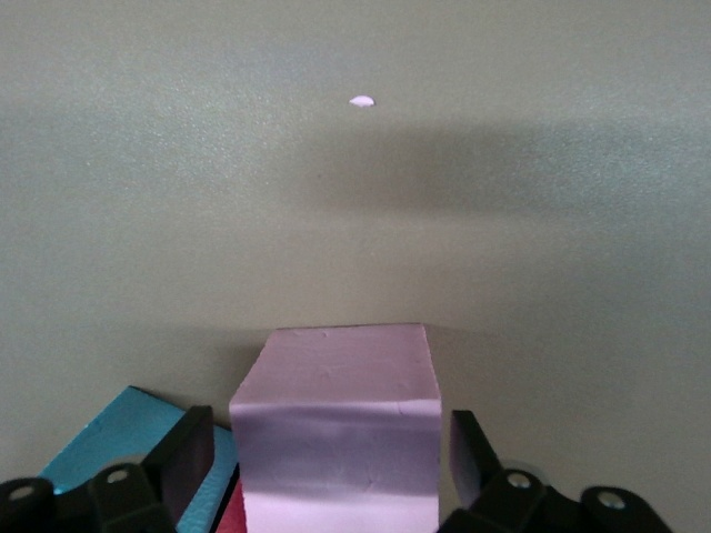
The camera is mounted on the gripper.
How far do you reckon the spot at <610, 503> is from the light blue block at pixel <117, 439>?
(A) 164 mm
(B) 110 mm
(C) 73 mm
A
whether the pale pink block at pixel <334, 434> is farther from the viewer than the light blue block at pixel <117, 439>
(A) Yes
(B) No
B
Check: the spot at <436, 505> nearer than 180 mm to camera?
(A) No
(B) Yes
B
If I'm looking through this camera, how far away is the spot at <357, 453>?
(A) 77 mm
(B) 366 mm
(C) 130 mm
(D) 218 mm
C
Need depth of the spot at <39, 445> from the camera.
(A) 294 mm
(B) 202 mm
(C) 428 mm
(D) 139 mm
B
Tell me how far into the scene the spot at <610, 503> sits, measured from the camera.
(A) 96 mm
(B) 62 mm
A
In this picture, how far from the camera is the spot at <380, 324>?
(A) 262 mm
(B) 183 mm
B
